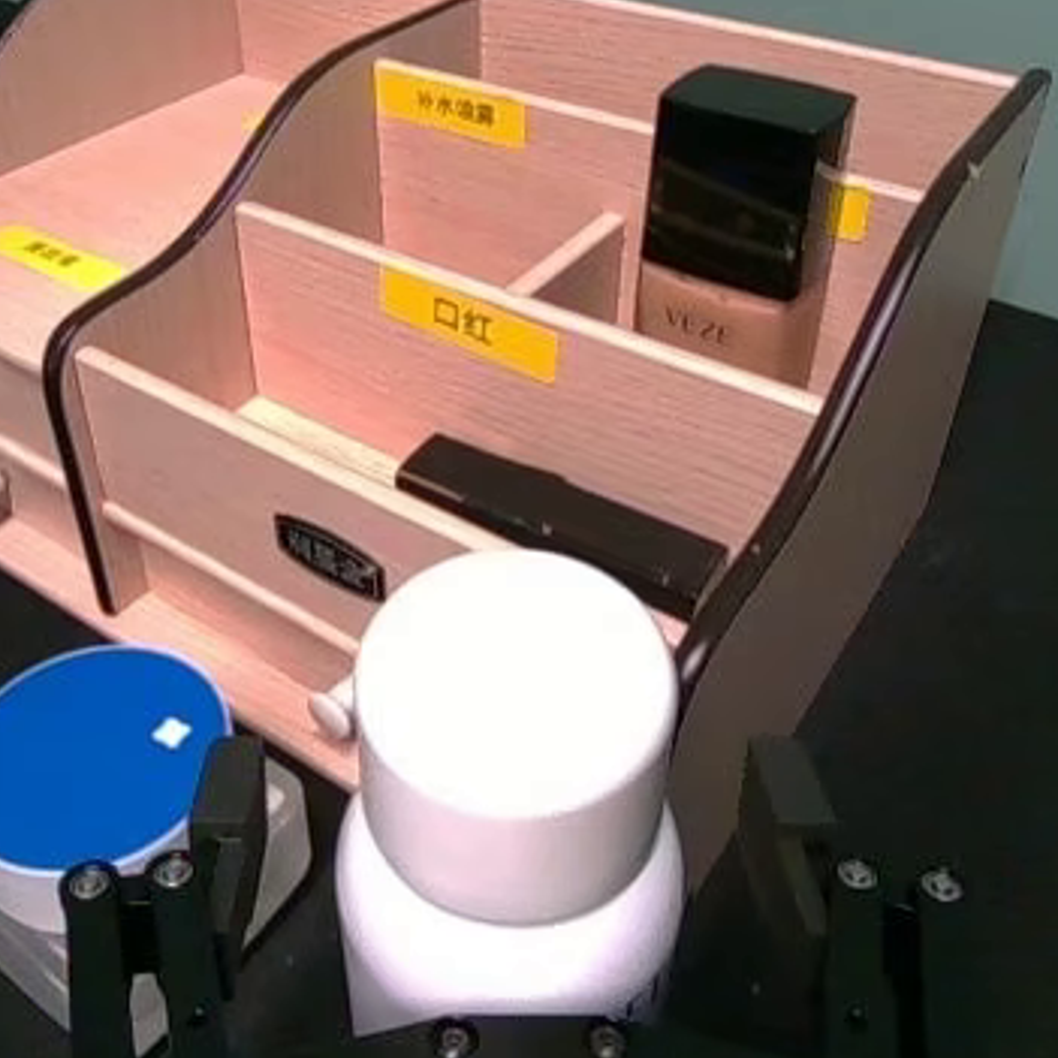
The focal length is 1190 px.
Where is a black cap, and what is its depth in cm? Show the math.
Position in the image: (743, 140)
Endpoints: (719, 282), (764, 73)
Span in the image = sqrt((764 - 719)**2 + (282 - 73)**2) = 214 px
Actual span ~ 4.6 cm
Distance from the camera = focal length * actual span / span in the image = 1190 * 4.6 / 214 = 25.6 cm
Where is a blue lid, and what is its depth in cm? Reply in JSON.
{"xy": [79, 764], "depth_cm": 22.6}
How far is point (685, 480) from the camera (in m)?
0.26
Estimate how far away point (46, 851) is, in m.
0.21
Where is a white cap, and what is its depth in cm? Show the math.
Position in the image: (513, 673)
Endpoints: (516, 553), (516, 920)
Span in the image = 920 - 553 = 367 px
Actual span ~ 4.4 cm
Distance from the camera = focal length * actual span / span in the image = 1190 * 4.4 / 367 = 14.3 cm
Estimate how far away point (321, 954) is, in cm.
25.1
